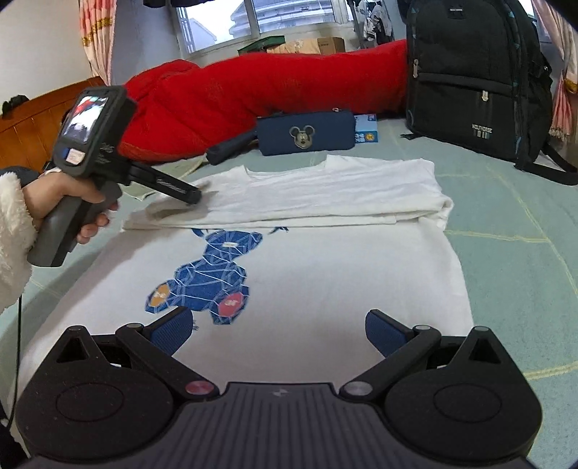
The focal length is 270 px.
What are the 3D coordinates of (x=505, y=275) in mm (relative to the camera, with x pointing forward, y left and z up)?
(169, -192, -24)

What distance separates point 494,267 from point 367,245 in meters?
0.122

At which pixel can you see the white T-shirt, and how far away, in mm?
(325, 274), 211 mm

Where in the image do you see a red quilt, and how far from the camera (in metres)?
[253,90], 0.595 metres

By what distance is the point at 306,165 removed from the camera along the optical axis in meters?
0.439

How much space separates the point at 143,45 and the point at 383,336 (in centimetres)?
255.6

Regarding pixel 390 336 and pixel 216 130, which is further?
pixel 216 130

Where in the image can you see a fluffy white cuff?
[13, 231]

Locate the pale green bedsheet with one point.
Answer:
[513,253]

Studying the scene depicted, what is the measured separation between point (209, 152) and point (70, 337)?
1.826ft

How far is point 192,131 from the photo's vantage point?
0.655m

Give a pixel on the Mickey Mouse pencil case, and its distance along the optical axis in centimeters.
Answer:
[307, 132], 48.6 centimeters

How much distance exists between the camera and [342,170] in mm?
368

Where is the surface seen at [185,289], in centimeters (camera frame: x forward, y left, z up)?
(23.1, 8.6, -3.8)

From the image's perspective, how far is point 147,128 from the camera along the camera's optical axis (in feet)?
2.225

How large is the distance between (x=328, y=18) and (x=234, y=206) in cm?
243.3

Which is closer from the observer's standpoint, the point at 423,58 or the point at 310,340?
the point at 310,340

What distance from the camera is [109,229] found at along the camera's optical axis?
403 mm

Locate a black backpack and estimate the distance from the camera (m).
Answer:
[473, 76], 0.335 m

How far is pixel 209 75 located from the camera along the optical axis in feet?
2.035

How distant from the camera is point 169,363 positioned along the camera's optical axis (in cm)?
6.4

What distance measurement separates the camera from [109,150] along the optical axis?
0.186 m

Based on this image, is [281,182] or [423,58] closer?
[281,182]
